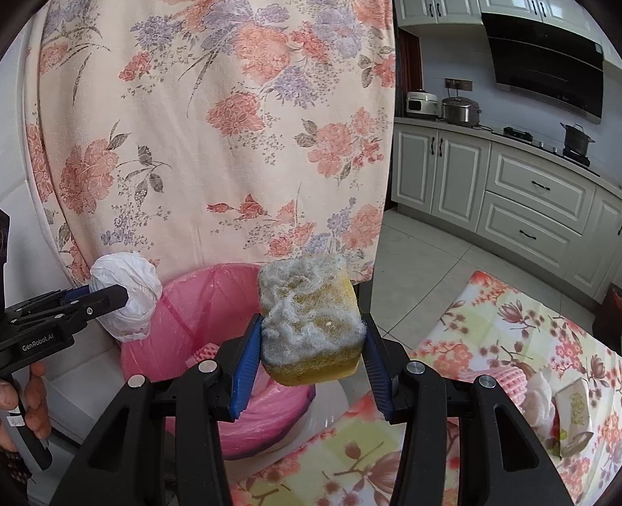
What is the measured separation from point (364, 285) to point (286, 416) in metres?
0.57

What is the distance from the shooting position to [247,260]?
0.44m

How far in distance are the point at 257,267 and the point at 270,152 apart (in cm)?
18.0

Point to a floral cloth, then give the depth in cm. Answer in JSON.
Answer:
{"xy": [490, 315], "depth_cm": 29.7}

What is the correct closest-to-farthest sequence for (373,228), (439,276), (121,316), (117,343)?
1. (121,316)
2. (117,343)
3. (373,228)
4. (439,276)

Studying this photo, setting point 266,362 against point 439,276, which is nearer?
point 266,362

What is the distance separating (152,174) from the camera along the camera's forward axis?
0.28 m

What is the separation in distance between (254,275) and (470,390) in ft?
1.02

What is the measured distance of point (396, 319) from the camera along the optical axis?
3.514ft

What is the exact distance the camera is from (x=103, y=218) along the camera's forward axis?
0.757ft

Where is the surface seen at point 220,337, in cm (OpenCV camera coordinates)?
(-15.8, 14.6, 39.1)

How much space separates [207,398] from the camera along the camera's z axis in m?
0.06

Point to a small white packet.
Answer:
(574, 407)

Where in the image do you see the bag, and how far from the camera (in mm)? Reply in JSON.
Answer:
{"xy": [141, 287], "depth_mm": 166}

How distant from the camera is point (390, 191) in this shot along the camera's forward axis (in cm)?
198.6

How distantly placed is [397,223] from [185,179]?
1.72 metres

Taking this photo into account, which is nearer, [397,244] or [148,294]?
[148,294]

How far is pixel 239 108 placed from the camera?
0.992 ft

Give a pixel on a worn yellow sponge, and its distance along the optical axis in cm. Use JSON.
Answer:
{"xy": [310, 327], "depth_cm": 10.4}

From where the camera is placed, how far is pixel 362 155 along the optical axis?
50.3cm

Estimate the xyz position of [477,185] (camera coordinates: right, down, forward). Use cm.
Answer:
(106.5, -44.3, 127.9)
